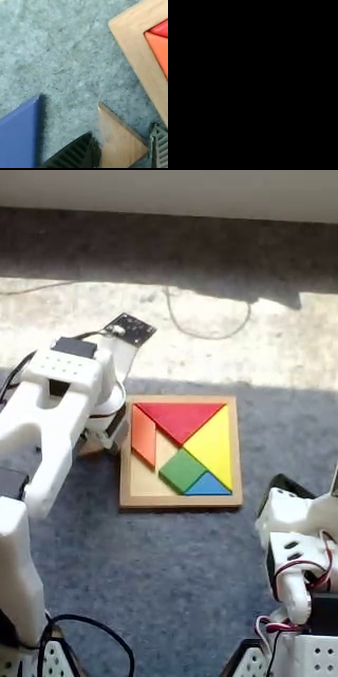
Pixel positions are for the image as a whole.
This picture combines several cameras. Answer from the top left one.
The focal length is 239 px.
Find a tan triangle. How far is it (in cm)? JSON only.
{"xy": [118, 153], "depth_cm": 11.9}
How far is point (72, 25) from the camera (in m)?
0.095
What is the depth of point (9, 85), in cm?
10.7
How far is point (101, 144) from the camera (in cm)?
11.8
